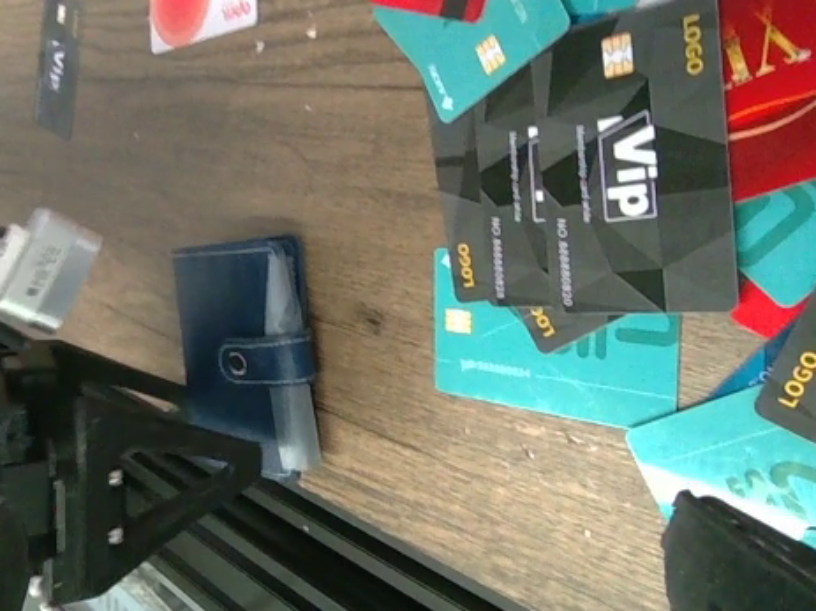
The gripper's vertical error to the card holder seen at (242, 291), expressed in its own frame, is 0.06 m down.
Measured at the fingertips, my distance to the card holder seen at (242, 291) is 0.21 m.
